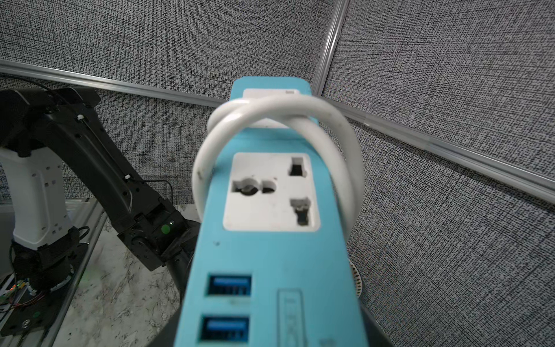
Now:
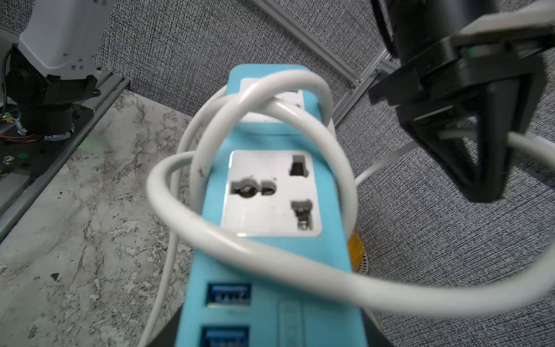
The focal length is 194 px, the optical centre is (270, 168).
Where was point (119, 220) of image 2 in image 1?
[120, 338]
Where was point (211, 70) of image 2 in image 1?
[178, 161]
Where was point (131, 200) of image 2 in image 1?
[129, 314]
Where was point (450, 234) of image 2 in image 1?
[413, 233]
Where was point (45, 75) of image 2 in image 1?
[36, 249]
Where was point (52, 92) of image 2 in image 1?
[46, 257]
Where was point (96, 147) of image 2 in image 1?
[93, 276]
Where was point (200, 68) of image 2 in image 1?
[168, 164]
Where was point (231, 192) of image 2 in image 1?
moved
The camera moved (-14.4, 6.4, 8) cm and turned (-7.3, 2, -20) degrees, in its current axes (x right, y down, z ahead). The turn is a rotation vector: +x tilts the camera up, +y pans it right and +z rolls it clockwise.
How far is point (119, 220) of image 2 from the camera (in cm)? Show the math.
Same point in image 1: (120, 338)
Lens distortion: small, but non-square pixels can throw off triangulation
Depth ≈ 33.8 cm
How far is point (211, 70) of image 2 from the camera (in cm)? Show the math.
Same point in image 1: (178, 161)
Lens distortion: small, but non-square pixels can throw off triangulation
Depth ≈ 66.2 cm
